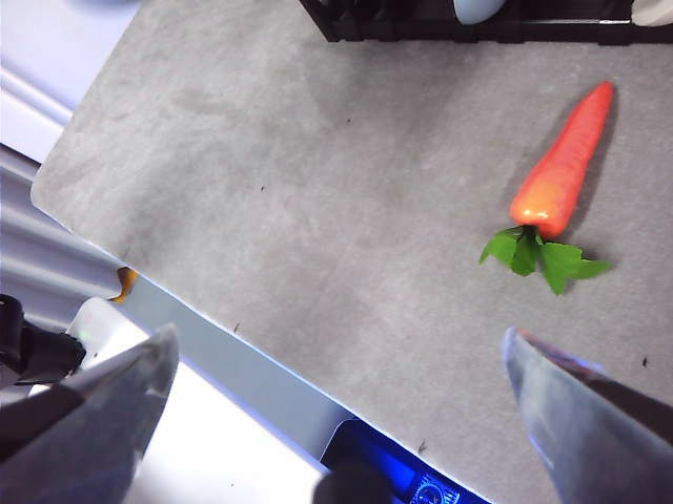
L/R of the carrot located at (557, 179) w.r.t. gripper:
right
end effector approach offset of the carrot located at (557, 179) (inches):
8.9
